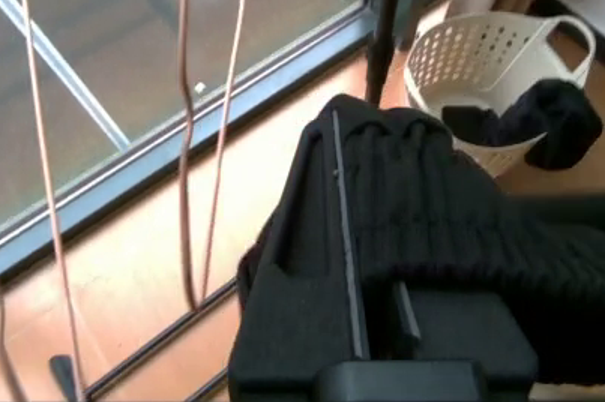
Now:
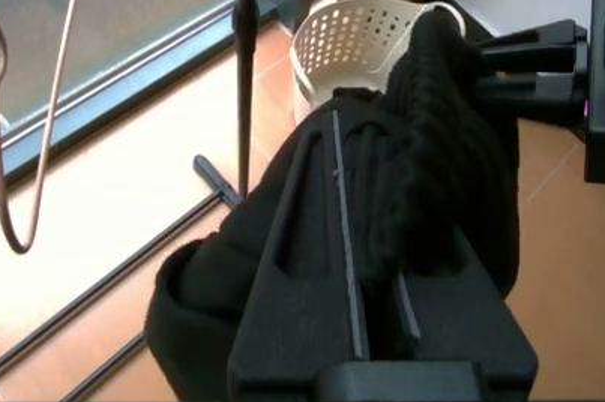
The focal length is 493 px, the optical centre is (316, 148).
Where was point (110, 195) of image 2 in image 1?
[222, 210]
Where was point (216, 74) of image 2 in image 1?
[325, 92]
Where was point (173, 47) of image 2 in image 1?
[282, 65]
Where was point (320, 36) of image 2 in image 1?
[431, 54]
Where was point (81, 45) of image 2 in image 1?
[200, 67]
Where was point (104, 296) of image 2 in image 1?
[216, 308]
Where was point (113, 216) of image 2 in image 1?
[224, 231]
